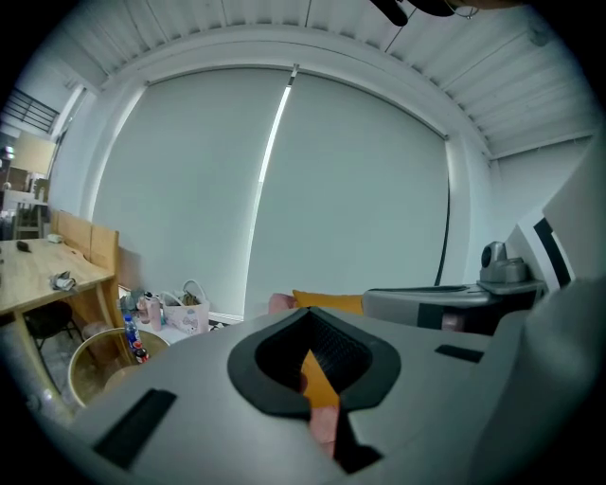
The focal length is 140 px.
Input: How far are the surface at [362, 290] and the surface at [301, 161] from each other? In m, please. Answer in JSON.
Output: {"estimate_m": 0.963}
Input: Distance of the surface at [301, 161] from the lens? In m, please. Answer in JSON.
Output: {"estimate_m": 0.853}
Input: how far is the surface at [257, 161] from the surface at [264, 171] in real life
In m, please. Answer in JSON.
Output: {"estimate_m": 0.102}
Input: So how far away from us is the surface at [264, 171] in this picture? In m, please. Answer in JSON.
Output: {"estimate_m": 0.837}
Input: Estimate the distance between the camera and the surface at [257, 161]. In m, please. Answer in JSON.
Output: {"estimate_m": 0.846}
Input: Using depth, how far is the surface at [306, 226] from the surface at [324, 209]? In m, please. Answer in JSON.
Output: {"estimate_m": 0.157}
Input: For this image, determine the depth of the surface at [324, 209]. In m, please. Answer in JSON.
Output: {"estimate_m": 0.881}
